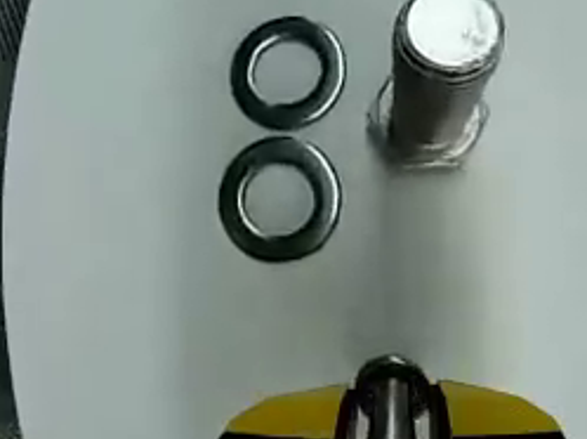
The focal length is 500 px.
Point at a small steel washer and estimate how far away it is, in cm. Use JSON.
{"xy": [274, 152], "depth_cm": 14.2}
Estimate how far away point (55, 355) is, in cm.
13.8
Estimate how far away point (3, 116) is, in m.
0.177
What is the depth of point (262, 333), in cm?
13.6
